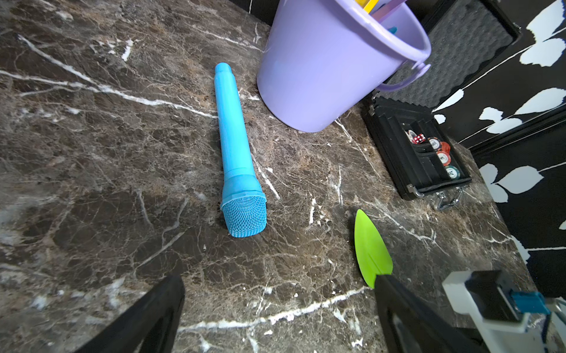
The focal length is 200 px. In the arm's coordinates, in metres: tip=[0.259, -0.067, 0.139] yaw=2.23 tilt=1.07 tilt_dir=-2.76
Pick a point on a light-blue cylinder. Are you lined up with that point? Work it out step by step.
Light-blue cylinder: at (234, 143)
Spot straight below the gripper: (219, 290)
Offset right in the image ≈ -0.011 m, ignoring height (the point only appears right of the landing spot because of the viewpoint)
Offset up in the image ≈ 0.138 m
Image right, in the arm's axes = (cos(yaw), sin(yaw)) = (cos(2.23), sin(2.23)) = (-0.612, 0.790)
Image up, in the arm's axes = (-sin(yaw), cos(yaw)) = (-0.790, -0.612)
Move = offset right × image right + offset up × image up = -0.011 × (-0.612, 0.790) + 0.138 × (-0.790, -0.612) = (-0.102, -0.093) m
Target = tip + move = (0.259, -0.067) + (-0.102, -0.093) = (0.157, -0.160) m
Length of the move = √((-0.102)² + (-0.093)²) = 0.138 m
Lined up (within 0.02 m)? 0.138 ≥ 0.02, so no
